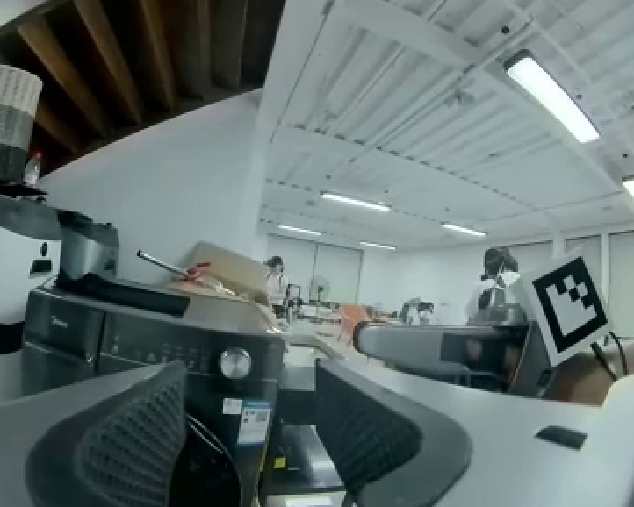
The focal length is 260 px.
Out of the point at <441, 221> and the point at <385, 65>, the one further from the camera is the point at <441, 221>.
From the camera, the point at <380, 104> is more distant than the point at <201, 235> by 0.44 meters.
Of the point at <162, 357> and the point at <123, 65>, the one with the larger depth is the point at <123, 65>.
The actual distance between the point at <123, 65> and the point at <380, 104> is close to 2.13 meters.
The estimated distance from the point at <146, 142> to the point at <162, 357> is 1.84 meters.
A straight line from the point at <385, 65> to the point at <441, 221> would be 4.49 meters long.
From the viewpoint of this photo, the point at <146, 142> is 1.62 meters away.
